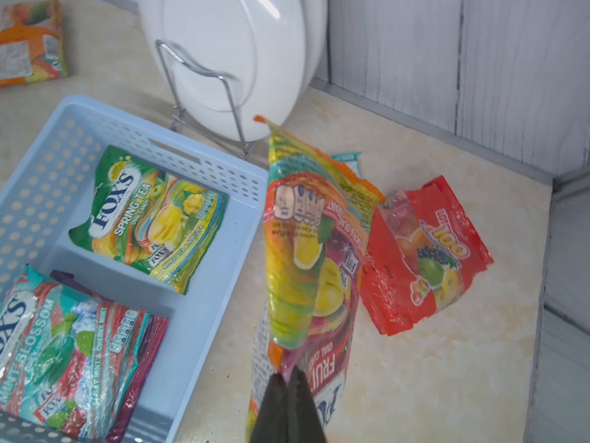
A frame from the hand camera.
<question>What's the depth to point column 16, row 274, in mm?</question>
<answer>272 mm</answer>
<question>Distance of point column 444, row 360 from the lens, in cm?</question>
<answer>32.9 cm</answer>
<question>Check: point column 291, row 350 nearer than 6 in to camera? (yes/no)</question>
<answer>yes</answer>
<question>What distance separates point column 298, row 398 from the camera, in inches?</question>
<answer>2.8 in</answer>
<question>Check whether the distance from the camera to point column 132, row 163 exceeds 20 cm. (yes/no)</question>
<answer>yes</answer>
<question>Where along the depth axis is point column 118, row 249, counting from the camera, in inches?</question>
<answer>11.5 in</answer>
